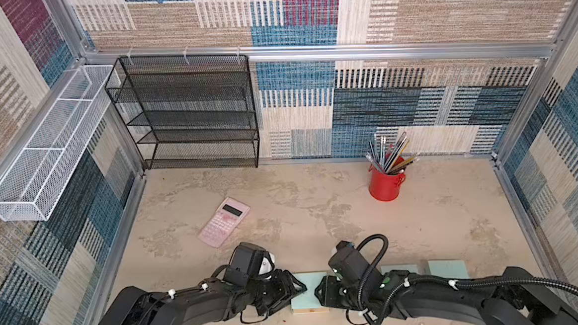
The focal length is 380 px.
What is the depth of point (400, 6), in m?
0.89
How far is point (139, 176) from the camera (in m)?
1.25
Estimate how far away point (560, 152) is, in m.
0.98
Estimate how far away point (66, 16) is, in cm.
86.2
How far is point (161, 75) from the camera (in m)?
1.02
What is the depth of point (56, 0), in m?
0.83
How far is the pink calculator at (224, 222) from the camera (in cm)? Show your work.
Edges: (207, 244), (240, 201)
Actual span ≈ 15.6 cm
Apparent span = √((240 - 207)² + (244 - 201)²) = 54 px
Depth = focal length × actual span / apparent span = 380 × 15.6 / 54 = 109.8 cm
